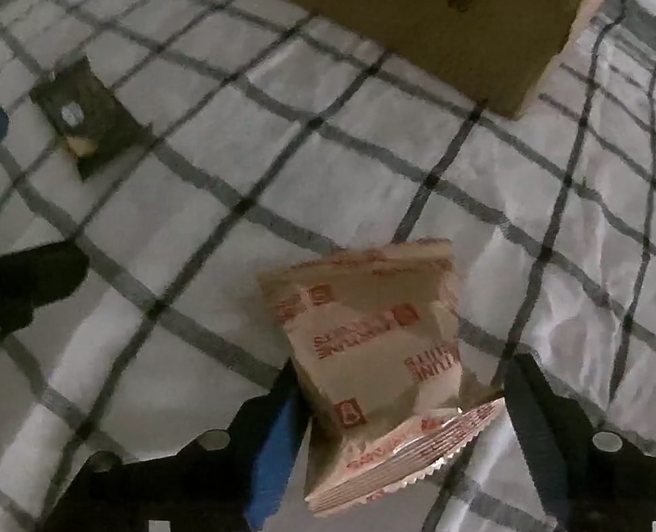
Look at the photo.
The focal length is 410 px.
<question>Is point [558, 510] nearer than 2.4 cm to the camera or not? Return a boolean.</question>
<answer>false</answer>
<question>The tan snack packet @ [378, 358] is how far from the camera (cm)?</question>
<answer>roughly 9.8 cm</answer>
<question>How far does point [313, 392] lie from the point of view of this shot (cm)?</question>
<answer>roughly 9.7 cm</answer>
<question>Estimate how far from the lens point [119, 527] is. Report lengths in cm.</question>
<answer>roughly 5.5 cm</answer>
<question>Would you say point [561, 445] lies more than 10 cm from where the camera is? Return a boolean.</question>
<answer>false</answer>
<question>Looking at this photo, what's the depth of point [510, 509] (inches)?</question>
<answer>roughly 4.7 in</answer>
